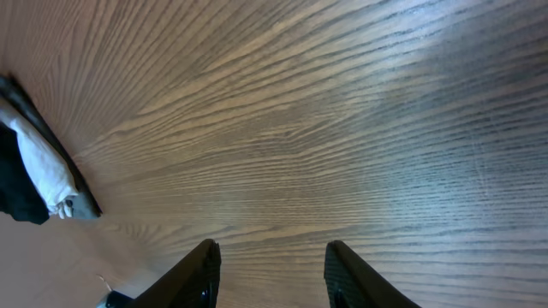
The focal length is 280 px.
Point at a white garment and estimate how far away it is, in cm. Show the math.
Location: (48, 171)
Edges: (24, 163), (52, 148)
Apparent size = sqrt((52 - 24)^2 + (163 - 148)^2) = 32 px
Physical size: about 5.7 cm
Depth = focal length * physical size / apparent size = 280 * 5.7 / 32 = 49.9 cm
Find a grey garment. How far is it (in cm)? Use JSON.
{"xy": [86, 210], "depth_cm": 57.0}
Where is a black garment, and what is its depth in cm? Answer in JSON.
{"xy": [21, 202], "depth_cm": 53.8}
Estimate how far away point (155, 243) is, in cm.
49.6
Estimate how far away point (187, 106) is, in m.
0.273
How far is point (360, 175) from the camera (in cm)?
20.1
